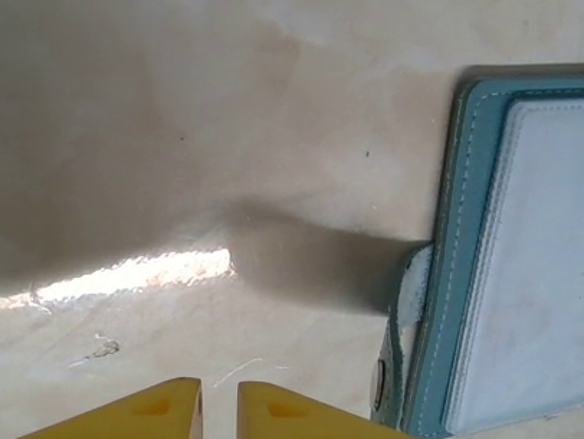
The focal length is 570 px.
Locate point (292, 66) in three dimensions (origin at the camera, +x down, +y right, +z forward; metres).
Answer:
(-0.031, 0.000, 0.115)

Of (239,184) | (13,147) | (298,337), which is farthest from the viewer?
(298,337)

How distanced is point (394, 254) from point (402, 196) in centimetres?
1.5

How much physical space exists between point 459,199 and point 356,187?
27mm

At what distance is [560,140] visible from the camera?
0.464ft

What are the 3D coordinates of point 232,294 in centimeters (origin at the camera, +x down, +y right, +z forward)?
(1.7, -1.4, 12.9)

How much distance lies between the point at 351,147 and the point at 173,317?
0.06 meters

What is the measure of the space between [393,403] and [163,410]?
0.330 ft

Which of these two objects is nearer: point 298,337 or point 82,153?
point 82,153

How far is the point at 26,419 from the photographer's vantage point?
0.389ft

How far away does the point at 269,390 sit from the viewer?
0.09 metres

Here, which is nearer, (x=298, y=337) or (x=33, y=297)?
(x=33, y=297)

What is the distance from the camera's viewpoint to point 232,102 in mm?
113

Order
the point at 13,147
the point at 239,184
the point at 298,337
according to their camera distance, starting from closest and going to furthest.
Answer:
1. the point at 13,147
2. the point at 239,184
3. the point at 298,337

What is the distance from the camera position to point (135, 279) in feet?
0.39

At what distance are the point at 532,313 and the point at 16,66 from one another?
140 millimetres

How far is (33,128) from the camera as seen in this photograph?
0.320ft

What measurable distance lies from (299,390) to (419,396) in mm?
35

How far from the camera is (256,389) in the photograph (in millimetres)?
85

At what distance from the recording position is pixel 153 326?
0.12 m

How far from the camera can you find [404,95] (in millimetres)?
130

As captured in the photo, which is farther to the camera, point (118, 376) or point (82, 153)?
point (118, 376)

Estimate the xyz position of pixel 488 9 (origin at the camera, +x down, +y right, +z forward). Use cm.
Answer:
(-4.7, 4.3, 13.1)
